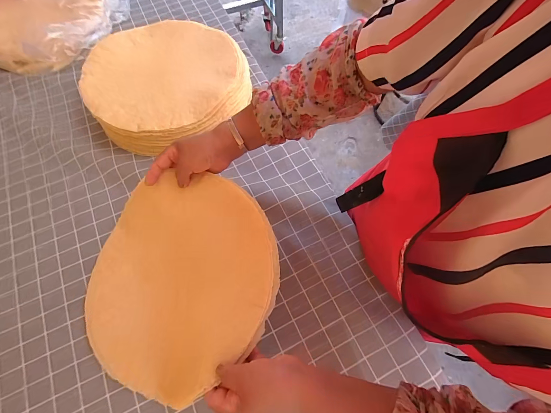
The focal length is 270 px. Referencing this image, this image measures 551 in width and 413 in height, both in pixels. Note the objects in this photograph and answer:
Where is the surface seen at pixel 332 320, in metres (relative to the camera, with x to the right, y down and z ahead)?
(0.099, 0.198, 0.464)

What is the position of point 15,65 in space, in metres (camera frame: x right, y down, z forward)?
(-0.717, -0.389, 0.737)

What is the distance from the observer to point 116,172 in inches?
23.17

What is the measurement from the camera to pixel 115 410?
42.3 cm

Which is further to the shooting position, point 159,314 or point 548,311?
point 159,314

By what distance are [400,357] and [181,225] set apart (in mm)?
420

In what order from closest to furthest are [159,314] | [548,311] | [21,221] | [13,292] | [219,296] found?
[548,311], [219,296], [159,314], [13,292], [21,221]

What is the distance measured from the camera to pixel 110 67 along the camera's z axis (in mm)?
638

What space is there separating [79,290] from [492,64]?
2.162ft

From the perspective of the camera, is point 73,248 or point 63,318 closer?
point 63,318

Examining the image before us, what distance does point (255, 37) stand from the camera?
1828 mm

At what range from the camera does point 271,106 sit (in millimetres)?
358

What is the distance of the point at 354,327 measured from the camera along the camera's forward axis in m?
0.46

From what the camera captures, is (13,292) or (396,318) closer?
(396,318)

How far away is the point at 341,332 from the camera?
1.496 ft

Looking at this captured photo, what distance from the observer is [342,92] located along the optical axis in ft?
1.11

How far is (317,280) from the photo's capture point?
19.36 inches

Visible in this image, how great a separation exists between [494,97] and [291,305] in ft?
1.33

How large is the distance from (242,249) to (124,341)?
26.5cm

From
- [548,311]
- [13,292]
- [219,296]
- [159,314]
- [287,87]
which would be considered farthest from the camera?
[13,292]

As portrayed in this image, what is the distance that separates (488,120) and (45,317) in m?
0.69

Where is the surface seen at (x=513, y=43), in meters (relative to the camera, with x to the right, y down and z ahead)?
(0.152, -0.104, 0.171)

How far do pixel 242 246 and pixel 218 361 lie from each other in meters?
0.15
